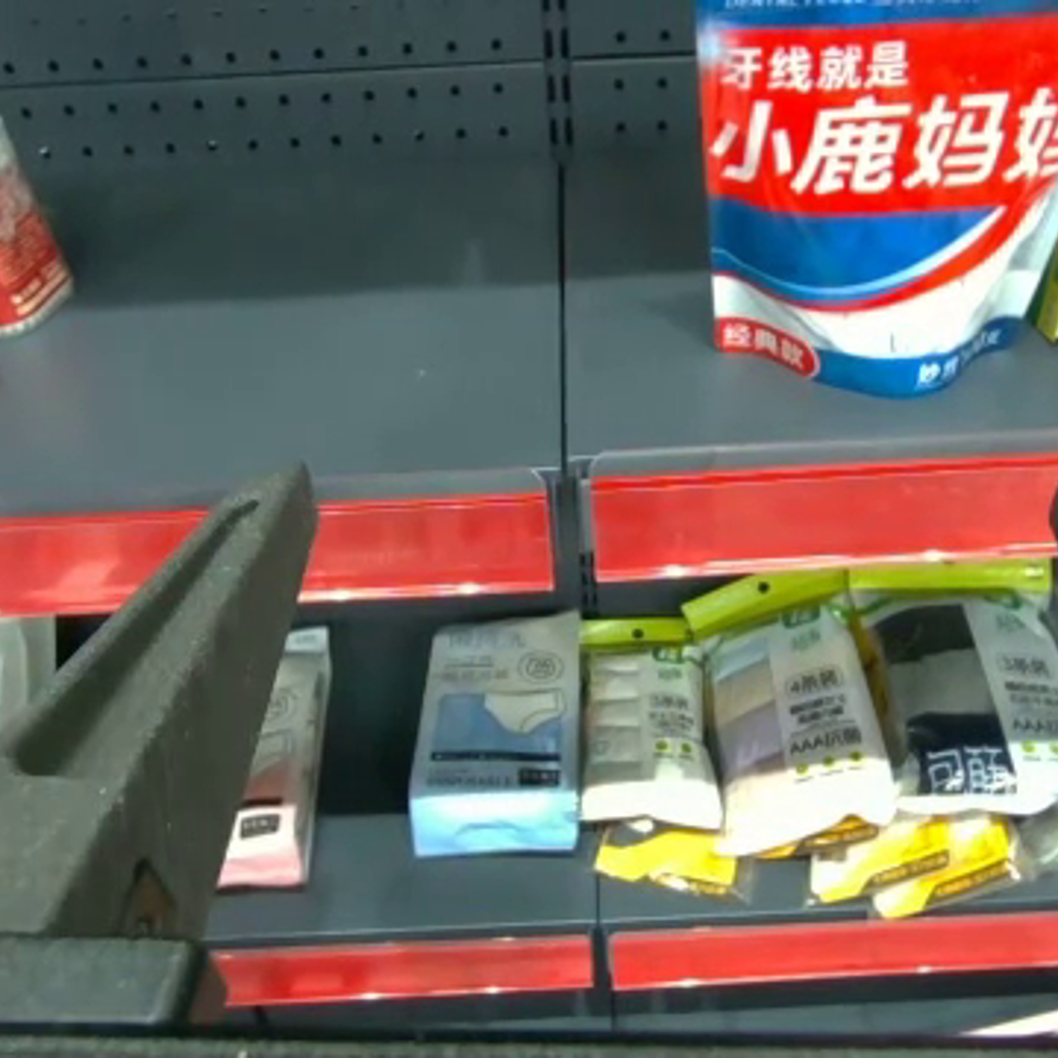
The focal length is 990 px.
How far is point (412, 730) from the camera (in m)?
0.775
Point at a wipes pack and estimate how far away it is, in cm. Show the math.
Location: (495, 759)
Edge pixels: (493, 851), (496, 625)
Size in the image = sqrt((496 - 493)^2 + (851 - 625)^2) = 226 px
True size ≈ 17.8 cm
Distance from the camera = focal length * true size / size in the image = 990 * 17.8 / 226 = 78.0 cm
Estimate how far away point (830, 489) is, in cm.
36.5
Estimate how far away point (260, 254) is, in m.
0.511
